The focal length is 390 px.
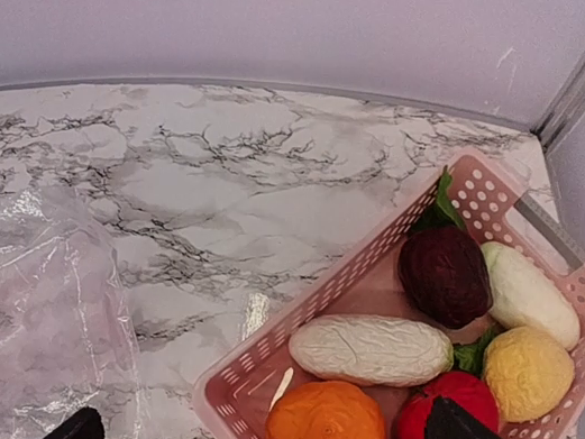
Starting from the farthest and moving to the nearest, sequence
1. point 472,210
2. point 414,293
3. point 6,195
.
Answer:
point 6,195 → point 472,210 → point 414,293

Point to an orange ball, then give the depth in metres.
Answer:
[326, 430], 0.219 metres

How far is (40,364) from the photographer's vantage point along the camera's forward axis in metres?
0.28

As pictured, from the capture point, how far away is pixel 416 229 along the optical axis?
13.14 inches

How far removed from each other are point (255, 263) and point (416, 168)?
196 mm

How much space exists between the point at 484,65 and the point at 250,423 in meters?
0.44

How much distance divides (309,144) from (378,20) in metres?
0.16

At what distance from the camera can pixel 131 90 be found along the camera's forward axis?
43.9 cm

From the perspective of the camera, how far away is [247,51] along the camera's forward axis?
1.398 feet

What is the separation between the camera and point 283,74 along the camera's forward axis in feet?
1.49

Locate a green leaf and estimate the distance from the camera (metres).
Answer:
[438,200], 0.303 metres

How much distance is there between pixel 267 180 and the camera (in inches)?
14.93

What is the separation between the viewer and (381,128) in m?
0.42

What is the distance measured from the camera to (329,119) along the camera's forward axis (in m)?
0.42

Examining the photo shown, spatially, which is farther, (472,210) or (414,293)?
(472,210)

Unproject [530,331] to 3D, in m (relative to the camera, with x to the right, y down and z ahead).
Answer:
(0.184, 0.083, 0.251)

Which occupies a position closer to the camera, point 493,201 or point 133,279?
point 493,201

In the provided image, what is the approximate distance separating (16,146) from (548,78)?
664mm

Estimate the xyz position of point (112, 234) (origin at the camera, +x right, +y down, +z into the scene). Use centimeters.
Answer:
(-17.2, 1.3, 34.4)
